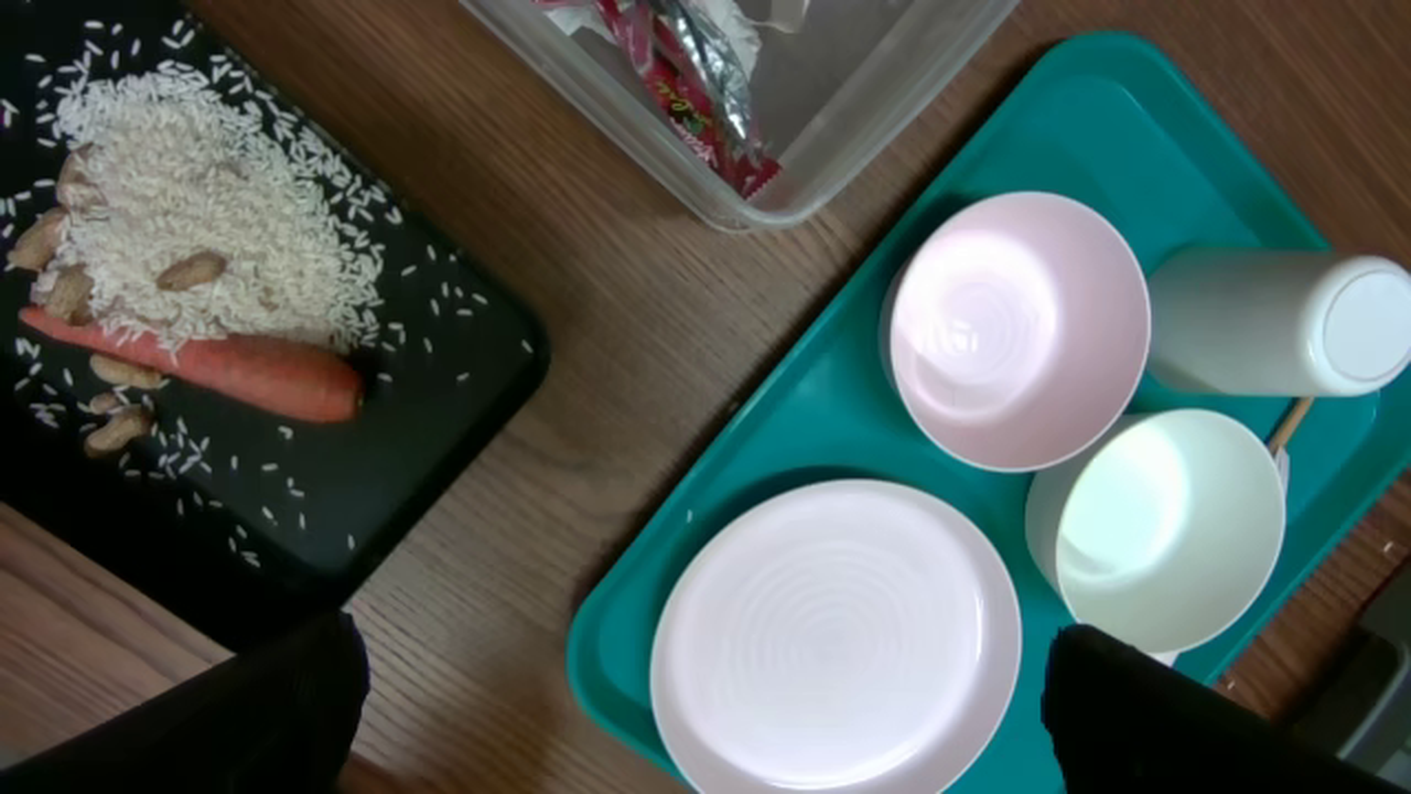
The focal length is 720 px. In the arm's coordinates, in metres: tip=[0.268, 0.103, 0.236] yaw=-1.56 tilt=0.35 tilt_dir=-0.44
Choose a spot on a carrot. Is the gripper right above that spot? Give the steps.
Carrot: at (276, 373)
Spot straight below the gripper: (622, 398)
Offset right in the image ≈ -0.140 m
Offset up in the image ≈ 0.016 m
Image right, in the arm's axes = (cos(yaw), sin(yaw)) = (cos(-1.56), sin(-1.56)) = (0.011, -1.000)
Image up, in the arm's axes = (-sin(yaw), cos(yaw)) = (1.000, 0.011)
Move = offset right × image right + offset up × image up = -0.140 × (0.011, -1.000) + 0.016 × (1.000, 0.011) = (0.014, 0.140) m
Goal = tip + move = (0.268, 0.103) + (0.014, 0.140) = (0.282, 0.243) m
Distance to move = √(0.014² + 0.140²) = 0.141 m
Lined up (within 0.02 m)? 0.141 ≥ 0.02, so no
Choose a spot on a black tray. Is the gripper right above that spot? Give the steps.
Black tray: at (375, 466)
Spot straight below the gripper: (622, 398)
Offset right in the image ≈ -0.111 m
Offset up in the image ≈ -0.029 m
Image right, in the arm's axes = (cos(yaw), sin(yaw)) = (cos(-1.56), sin(-1.56)) = (0.011, -1.000)
Image up, in the arm's axes = (-sin(yaw), cos(yaw)) = (1.000, 0.011)
Move = offset right × image right + offset up × image up = -0.111 × (0.011, -1.000) + (-0.029) × (1.000, 0.011) = (-0.030, 0.111) m
Goal = tip + move = (0.268, 0.103) + (-0.030, 0.111) = (0.238, 0.214) m
Distance to move = √((-0.030)² + 0.111²) = 0.115 m
Lined up (within 0.02 m)? 0.115 ≥ 0.02, so no
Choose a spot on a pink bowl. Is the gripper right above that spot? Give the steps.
Pink bowl: at (1017, 331)
Spot straight below the gripper: (622, 398)
Offset right in the image ≈ 0.190 m
Offset up in the image ≈ 0.032 m
Image right, in the arm's axes = (cos(yaw), sin(yaw)) = (cos(-1.56), sin(-1.56)) = (0.011, -1.000)
Image up, in the arm's axes = (-sin(yaw), cos(yaw)) = (1.000, 0.011)
Move = offset right × image right + offset up × image up = 0.190 × (0.011, -1.000) + 0.032 × (1.000, 0.011) = (0.034, -0.190) m
Goal = tip + move = (0.268, 0.103) + (0.034, -0.190) = (0.302, -0.087) m
Distance to move = √(0.034² + (-0.190)²) = 0.193 m
Lined up (within 0.02 m)? 0.193 ≥ 0.02, so no
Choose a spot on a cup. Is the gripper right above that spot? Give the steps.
Cup: at (1275, 320)
Spot straight below the gripper: (622, 398)
Offset right in the image ≈ 0.265 m
Offset up in the image ≈ 0.040 m
Image right, in the arm's axes = (cos(yaw), sin(yaw)) = (cos(-1.56), sin(-1.56)) = (0.011, -1.000)
Image up, in the arm's axes = (-sin(yaw), cos(yaw)) = (1.000, 0.011)
Move = offset right × image right + offset up × image up = 0.265 × (0.011, -1.000) + 0.040 × (1.000, 0.011) = (0.043, -0.265) m
Goal = tip + move = (0.268, 0.103) + (0.043, -0.265) = (0.311, -0.162) m
Distance to move = √(0.043² + (-0.265)²) = 0.268 m
Lined up (within 0.02 m)? 0.268 ≥ 0.02, so no
